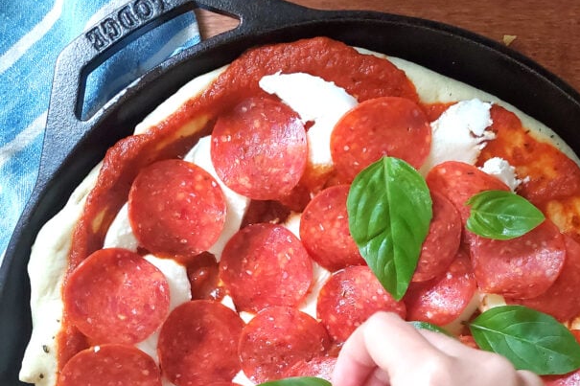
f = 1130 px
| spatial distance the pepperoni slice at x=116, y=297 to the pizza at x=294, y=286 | 81 millimetres |
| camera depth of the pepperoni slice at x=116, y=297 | 508 millimetres |
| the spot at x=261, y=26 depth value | 515 millimetres |
